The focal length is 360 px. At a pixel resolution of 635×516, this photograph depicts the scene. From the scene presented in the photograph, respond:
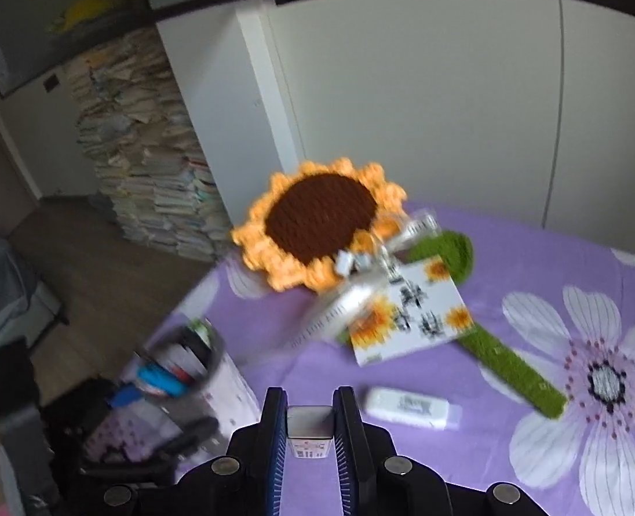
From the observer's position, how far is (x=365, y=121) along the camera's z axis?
2.175 feet

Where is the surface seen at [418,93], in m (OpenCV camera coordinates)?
(0.178, -0.296, 0.572)

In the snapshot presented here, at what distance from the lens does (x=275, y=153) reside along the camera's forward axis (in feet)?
2.432

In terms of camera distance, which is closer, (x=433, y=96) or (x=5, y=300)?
(x=433, y=96)

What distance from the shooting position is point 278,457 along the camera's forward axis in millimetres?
88

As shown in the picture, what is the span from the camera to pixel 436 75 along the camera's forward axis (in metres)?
0.532

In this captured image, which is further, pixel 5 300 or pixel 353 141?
pixel 5 300

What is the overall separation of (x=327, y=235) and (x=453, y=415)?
219 mm

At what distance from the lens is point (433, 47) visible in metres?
0.500

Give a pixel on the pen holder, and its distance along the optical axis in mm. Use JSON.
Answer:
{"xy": [185, 355], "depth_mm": 217}

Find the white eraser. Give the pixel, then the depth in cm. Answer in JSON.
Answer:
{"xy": [411, 407], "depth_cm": 25.5}

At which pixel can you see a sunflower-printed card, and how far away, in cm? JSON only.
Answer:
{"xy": [405, 315], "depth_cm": 31.3}

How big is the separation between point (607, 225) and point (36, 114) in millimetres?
3213

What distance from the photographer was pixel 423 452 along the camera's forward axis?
239 millimetres

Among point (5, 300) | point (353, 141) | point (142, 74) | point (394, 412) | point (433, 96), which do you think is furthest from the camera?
point (5, 300)

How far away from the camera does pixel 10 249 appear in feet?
3.392

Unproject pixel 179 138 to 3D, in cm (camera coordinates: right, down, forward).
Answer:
(-40.4, -36.6, 97.5)

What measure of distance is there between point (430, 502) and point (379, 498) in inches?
0.54

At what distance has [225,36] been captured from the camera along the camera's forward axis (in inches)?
23.09

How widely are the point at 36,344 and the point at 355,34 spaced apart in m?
1.667
